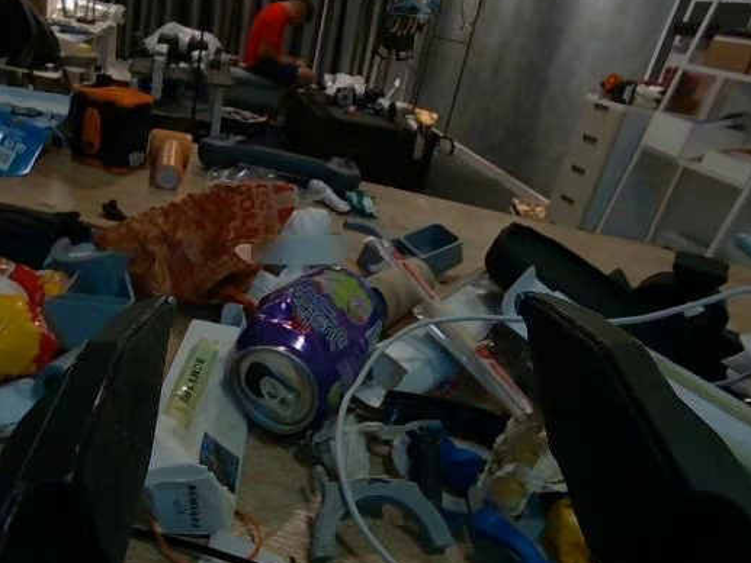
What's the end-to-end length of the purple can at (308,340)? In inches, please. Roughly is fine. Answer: 4 inches
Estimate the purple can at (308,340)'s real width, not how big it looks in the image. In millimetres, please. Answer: 67 millimetres
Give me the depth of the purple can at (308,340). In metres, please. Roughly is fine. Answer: 0.32 metres
